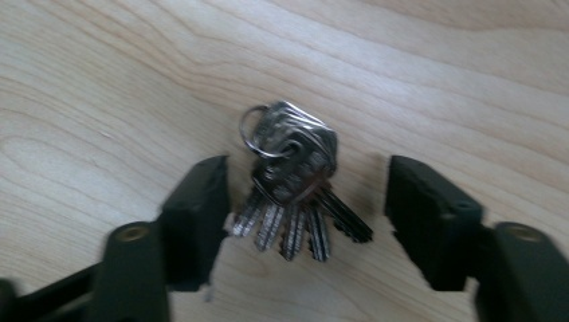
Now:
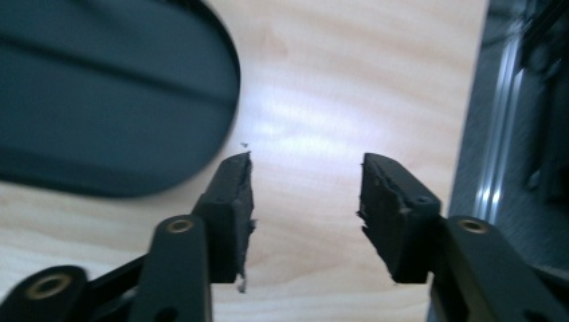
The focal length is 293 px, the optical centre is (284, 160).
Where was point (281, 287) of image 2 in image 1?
[450, 36]
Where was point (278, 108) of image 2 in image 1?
out of view
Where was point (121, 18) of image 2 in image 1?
out of view
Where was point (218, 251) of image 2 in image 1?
on the gripper
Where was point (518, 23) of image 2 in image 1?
out of view
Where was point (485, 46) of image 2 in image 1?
out of view
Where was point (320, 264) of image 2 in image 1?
[550, 14]
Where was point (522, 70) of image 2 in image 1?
out of view
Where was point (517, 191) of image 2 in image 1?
out of view
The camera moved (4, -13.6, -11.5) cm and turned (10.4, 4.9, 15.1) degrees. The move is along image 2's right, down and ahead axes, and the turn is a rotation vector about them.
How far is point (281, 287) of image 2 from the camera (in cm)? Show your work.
Same point in image 1: (450, 36)
Lens distortion: small
Corrected for the turn = (450, 36) rotated by (-10.4, -4.9, -15.1) degrees = (382, 67)
Disparity in y = 67 − 287 = -220 px
Pixels from centre = 67 − 160 = -93 px
Depth = (focal length × move down − pixels from centre × move ahead) ÷ disparity = (293 × (-13.6) − (-93) × (-11.5)) ÷ (-220) = (-3984.8 − 1069.5) ÷ (-220) = -5054.3 ÷ (-220) = 23.0 cm
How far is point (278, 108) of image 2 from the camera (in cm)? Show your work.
Same point in image 1: out of view, so can't triangulate
Depth ≈ 23.0 cm
